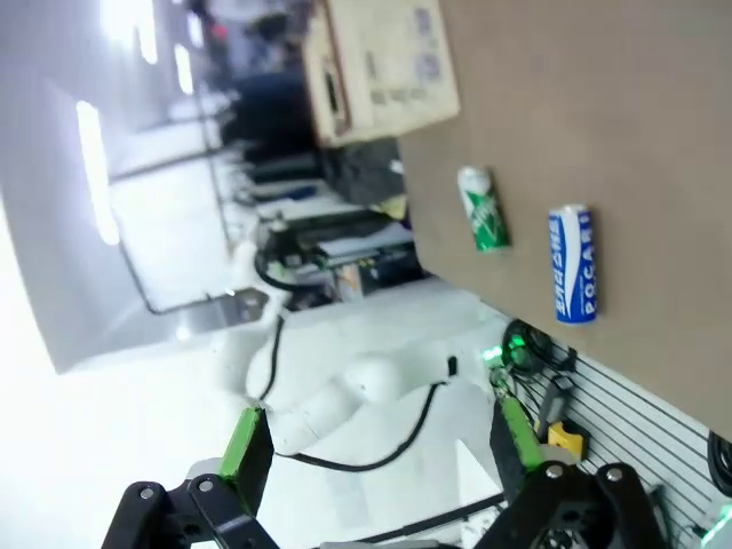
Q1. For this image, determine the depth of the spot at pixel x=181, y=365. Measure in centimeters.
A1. 155.4 cm

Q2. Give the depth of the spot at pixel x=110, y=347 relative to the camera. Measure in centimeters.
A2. 194.4 cm

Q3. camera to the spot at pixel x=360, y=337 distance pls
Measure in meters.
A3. 1.823 m

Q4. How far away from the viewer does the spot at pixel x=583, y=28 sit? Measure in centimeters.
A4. 34.2 cm

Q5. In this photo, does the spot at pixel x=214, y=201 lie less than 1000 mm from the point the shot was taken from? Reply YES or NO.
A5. NO

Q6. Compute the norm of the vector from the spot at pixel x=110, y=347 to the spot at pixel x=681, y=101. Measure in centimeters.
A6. 241.5 cm

